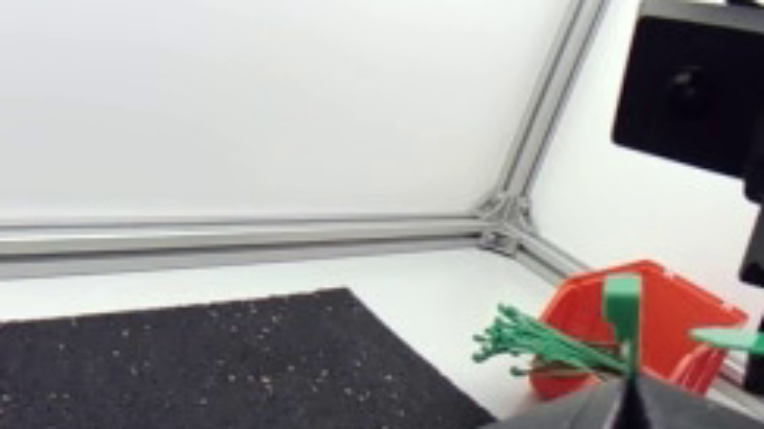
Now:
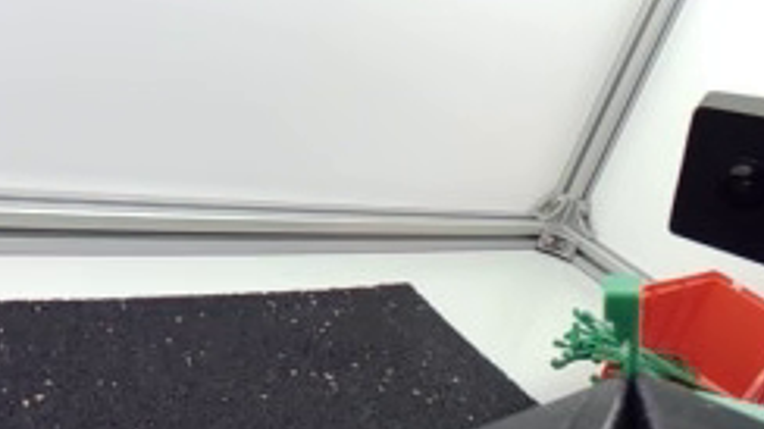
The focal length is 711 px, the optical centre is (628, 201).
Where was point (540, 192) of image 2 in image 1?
[480, 191]
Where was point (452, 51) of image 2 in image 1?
[380, 59]
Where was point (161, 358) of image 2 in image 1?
[109, 370]
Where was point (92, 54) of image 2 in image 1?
[34, 87]
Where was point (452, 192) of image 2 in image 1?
[392, 196]
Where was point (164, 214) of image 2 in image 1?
[111, 233]
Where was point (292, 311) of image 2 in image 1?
[233, 319]
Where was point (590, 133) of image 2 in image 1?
[527, 130]
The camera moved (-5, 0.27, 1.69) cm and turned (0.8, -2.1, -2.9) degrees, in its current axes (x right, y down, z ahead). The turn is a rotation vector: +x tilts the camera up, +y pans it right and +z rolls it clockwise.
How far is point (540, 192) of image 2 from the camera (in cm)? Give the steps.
Same point in image 1: (480, 191)
Lens distortion: small
With the camera's turn undone = (480, 191) rotated by (-0.8, 2.1, 2.9) degrees = (507, 194)
Shift in x = 507 - 540 = -33 px
Pixels from centre = 507 - 628 = -121 px
Depth = (focal length × move right - pixels from centre × move ahead) / shift = (711 × (-5) - (-121) × 1.69) / (-33) = (-3555 - (-204.49)) / (-33) = -3350.51 / (-33) = 101.5 cm
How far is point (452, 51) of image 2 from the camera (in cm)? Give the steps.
Same point in image 1: (380, 59)
Lens distortion: too large to triangulate
Depth by eye ≈ 75.4 cm
